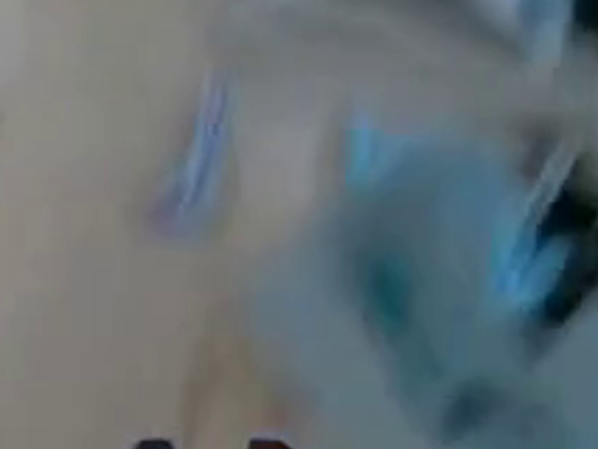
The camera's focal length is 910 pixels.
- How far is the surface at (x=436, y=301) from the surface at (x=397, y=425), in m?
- 0.080 meters
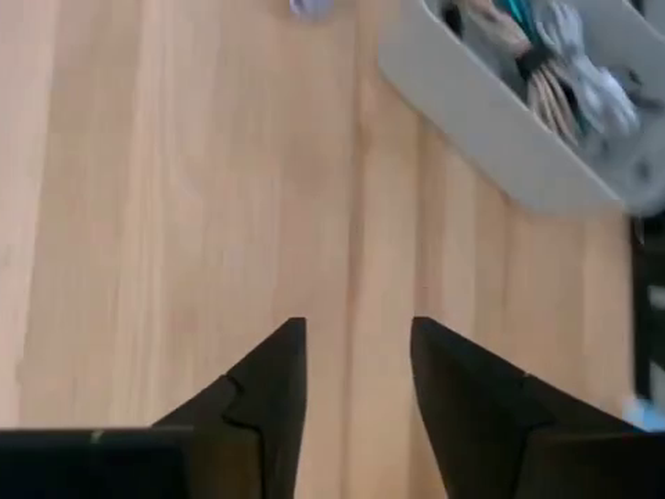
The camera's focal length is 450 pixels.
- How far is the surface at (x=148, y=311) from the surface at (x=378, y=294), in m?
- 0.146 meters
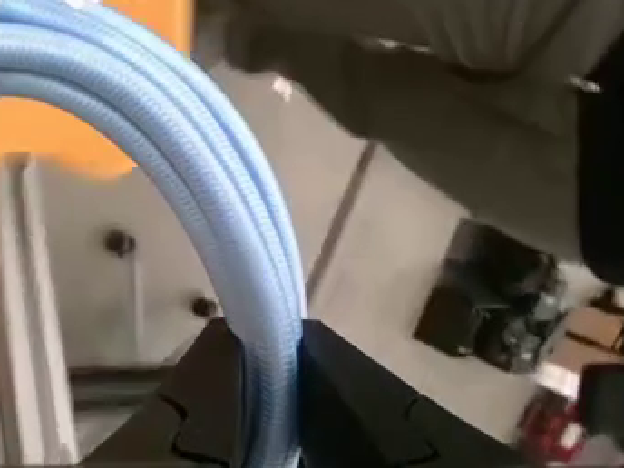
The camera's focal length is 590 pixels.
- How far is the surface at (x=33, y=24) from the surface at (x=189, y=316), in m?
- 1.510 meters
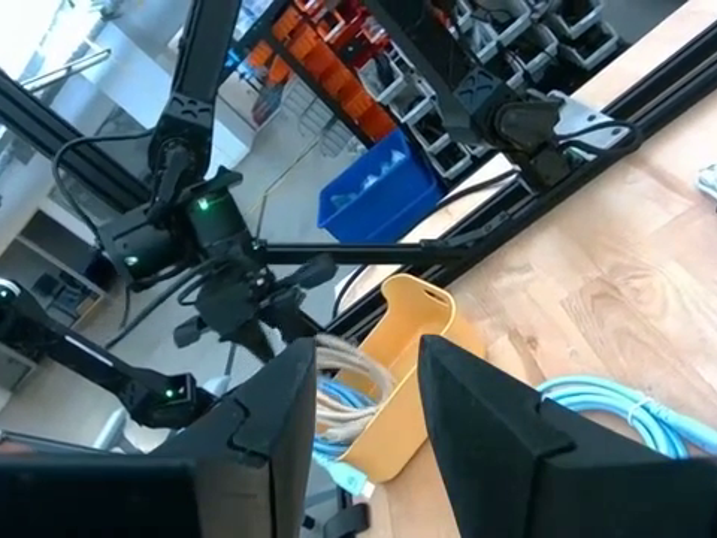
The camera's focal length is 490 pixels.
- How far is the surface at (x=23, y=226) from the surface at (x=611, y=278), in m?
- 5.356 meters
